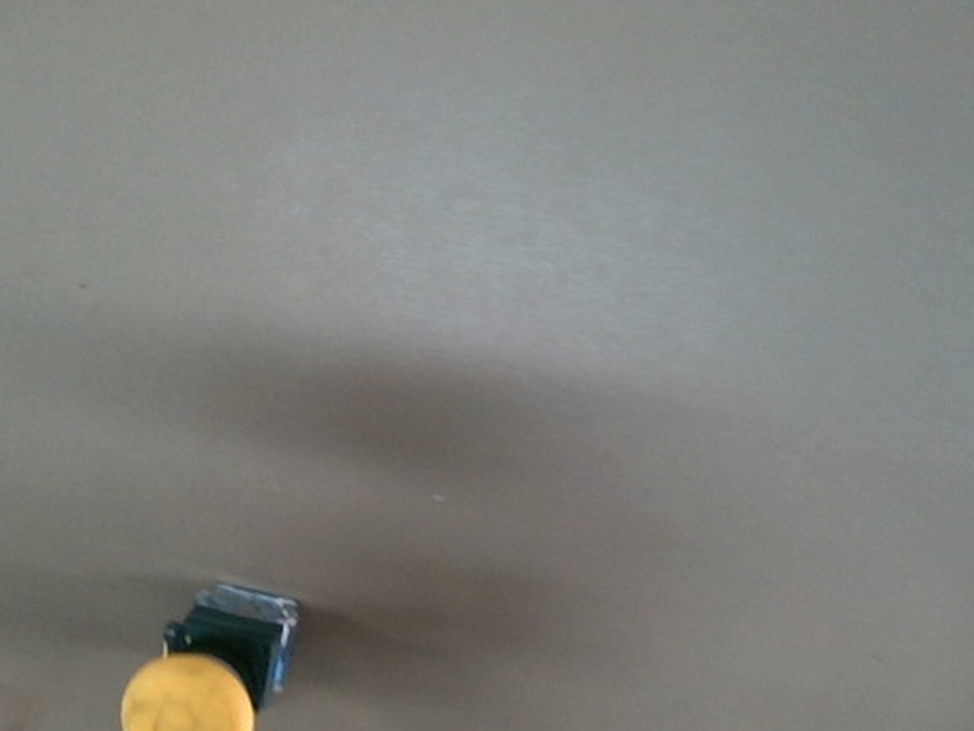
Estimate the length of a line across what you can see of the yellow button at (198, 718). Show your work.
Physical size ≈ 3.8 cm
Endpoints: (123, 718), (254, 718)
Size in pixels = 254 - 123 = 131 px
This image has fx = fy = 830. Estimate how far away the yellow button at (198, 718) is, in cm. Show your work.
Distance = focal length × physical size / size in pixels = 830 × 3.8 / 131 = 24.1 cm
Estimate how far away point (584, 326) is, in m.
0.29
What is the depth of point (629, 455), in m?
0.30
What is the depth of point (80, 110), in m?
0.28
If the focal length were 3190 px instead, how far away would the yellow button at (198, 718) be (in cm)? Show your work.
Distance = focal length × physical size / size in pixels = 3190 × 3.8 / 131 = 92.5 cm
